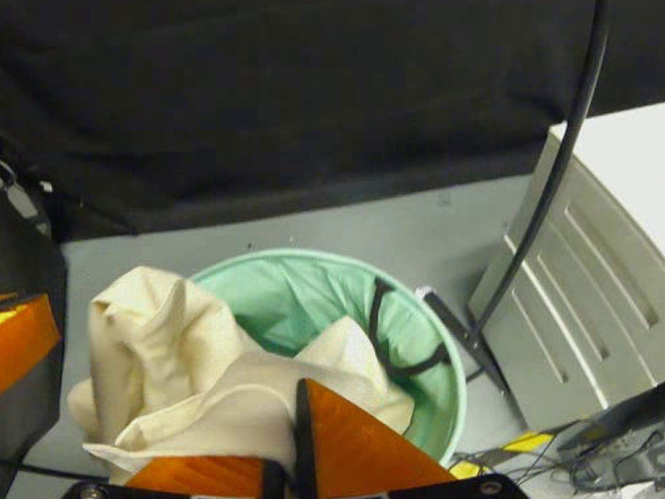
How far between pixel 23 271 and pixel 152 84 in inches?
25.67

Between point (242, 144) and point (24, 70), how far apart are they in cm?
54.2

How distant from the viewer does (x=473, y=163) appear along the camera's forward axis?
1.10 m

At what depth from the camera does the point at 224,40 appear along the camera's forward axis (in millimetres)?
699

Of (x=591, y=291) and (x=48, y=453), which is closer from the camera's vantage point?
(x=591, y=291)

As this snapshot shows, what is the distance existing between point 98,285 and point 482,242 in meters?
1.03

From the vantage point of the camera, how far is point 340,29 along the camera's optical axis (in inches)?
28.69

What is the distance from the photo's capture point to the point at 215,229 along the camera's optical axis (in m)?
1.10

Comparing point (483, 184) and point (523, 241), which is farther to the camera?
point (483, 184)

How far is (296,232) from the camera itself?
3.537 ft

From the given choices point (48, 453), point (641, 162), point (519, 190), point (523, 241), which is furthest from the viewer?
point (519, 190)

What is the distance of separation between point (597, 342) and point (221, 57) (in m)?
0.90

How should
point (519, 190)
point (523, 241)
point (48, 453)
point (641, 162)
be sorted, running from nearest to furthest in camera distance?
point (641, 162), point (523, 241), point (48, 453), point (519, 190)

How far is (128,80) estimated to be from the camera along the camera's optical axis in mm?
726

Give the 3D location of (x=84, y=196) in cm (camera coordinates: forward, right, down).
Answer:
(94.7, -63.6, -13.8)

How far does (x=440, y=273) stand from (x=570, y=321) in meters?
0.41

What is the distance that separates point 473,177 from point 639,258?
712 millimetres

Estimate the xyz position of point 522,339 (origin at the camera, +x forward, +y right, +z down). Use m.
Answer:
(0.783, 0.385, 0.215)

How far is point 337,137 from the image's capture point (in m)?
0.95

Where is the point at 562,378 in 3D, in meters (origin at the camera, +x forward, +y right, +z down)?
(0.674, 0.432, 0.285)

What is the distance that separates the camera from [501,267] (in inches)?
30.37

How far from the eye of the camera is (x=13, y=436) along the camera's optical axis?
717mm
